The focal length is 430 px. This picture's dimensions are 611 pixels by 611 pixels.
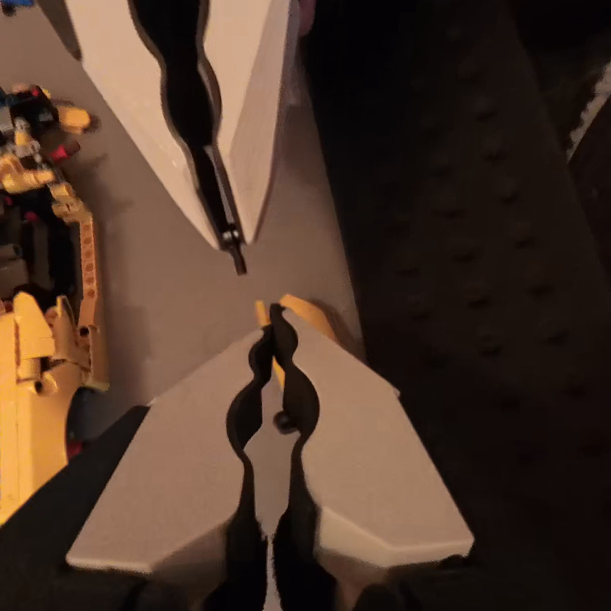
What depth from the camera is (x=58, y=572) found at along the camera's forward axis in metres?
0.056

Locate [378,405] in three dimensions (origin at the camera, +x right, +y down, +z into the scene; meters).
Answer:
(0.016, 0.023, 0.094)

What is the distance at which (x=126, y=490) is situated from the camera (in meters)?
0.069

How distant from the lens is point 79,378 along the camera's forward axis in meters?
0.187

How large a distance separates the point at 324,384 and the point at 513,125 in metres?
0.171

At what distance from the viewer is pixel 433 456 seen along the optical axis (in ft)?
0.265

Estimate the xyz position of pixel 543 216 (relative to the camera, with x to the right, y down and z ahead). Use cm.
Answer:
(9.9, -3.4, 19.5)

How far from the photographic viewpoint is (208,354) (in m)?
0.214

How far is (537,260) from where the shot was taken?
18.9 centimetres

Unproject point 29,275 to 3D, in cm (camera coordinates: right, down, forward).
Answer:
(-14.7, -1.4, 22.5)

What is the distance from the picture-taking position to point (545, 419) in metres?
0.167

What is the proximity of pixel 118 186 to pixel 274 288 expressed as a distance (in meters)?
0.113

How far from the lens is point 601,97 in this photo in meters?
0.245

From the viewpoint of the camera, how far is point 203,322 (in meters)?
0.221
